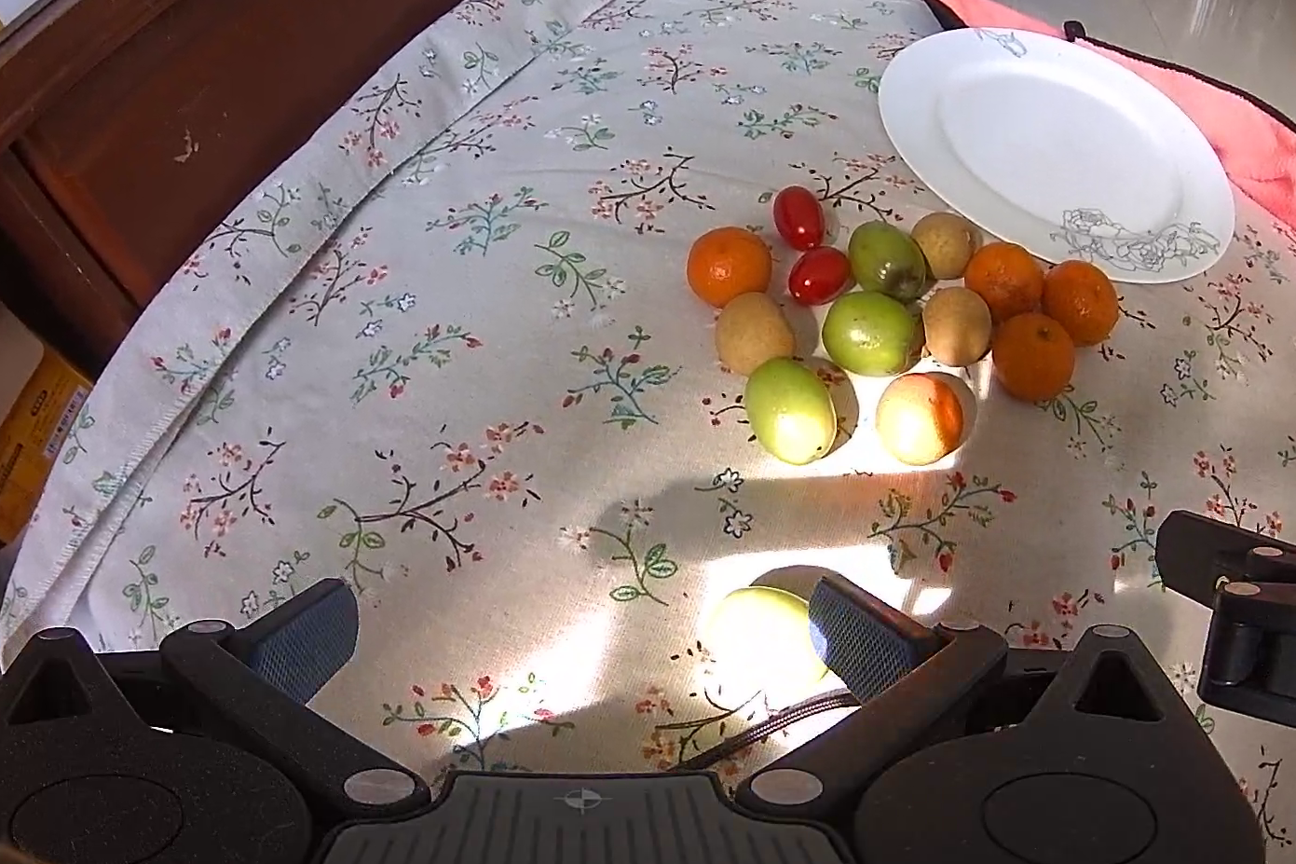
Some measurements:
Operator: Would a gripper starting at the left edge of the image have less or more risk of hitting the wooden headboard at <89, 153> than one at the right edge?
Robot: More.
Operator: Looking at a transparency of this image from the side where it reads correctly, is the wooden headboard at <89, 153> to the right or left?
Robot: Left.
